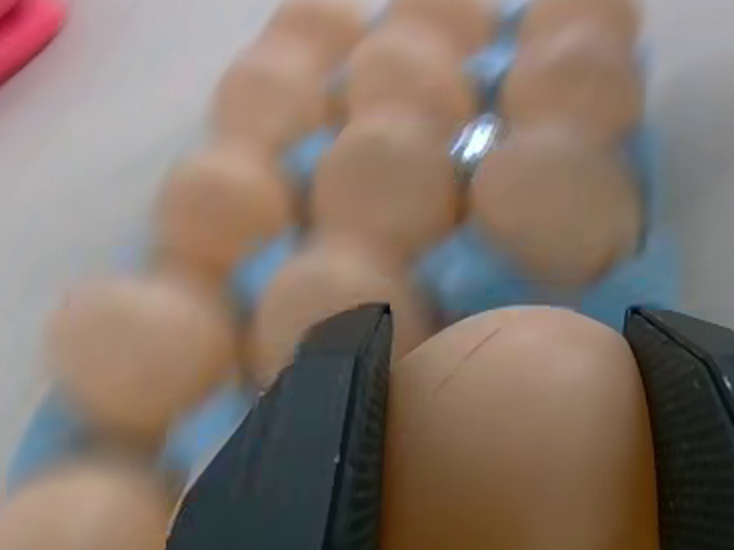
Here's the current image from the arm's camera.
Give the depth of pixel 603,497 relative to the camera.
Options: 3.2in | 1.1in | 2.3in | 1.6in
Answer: 3.2in
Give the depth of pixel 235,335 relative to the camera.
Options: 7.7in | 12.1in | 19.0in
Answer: 7.7in
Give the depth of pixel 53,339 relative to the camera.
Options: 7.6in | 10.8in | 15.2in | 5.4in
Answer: 7.6in
